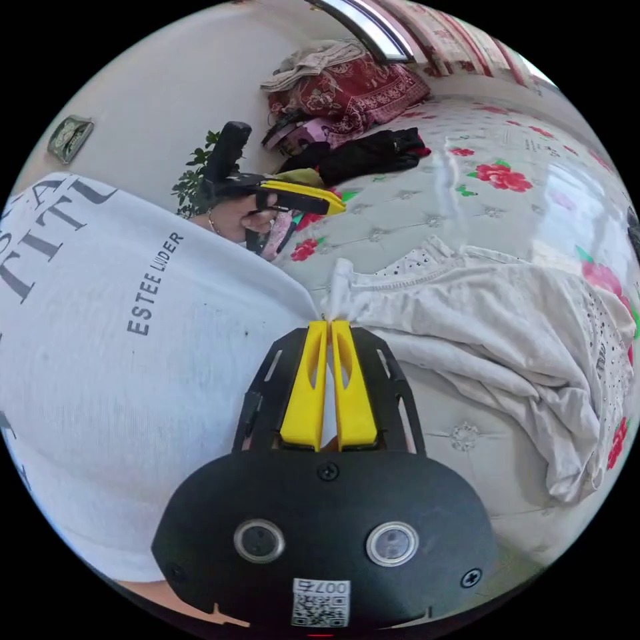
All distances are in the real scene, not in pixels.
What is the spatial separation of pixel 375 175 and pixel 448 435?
612 millimetres

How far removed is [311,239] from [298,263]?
0.079 metres

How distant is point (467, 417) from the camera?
15.4 cm

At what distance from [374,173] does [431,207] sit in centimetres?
26.8

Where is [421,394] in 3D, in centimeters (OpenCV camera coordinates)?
(12.1, 7.9, 19.4)

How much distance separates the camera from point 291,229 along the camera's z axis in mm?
489

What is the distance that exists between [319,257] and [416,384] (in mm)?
316

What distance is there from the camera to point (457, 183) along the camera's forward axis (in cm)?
26.3

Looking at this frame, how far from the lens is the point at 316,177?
1.497ft

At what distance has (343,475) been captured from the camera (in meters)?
0.043

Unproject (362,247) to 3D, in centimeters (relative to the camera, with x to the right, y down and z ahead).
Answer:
(8.3, -15.6, 33.9)

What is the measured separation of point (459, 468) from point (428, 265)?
0.273 meters

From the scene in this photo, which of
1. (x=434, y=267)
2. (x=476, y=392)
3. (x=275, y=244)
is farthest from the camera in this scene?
(x=275, y=244)

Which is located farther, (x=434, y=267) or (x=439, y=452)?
(x=434, y=267)

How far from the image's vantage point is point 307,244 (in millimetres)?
441

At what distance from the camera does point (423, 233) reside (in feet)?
0.899

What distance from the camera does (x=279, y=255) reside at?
49.2 cm

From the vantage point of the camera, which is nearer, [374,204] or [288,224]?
[374,204]

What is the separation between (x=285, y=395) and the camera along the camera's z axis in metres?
0.074

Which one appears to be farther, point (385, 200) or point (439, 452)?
point (385, 200)

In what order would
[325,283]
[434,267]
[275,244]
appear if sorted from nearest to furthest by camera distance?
[434,267]
[325,283]
[275,244]

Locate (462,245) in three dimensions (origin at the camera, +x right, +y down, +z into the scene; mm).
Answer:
(224, -129, 227)

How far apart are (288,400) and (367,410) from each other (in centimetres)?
3.2
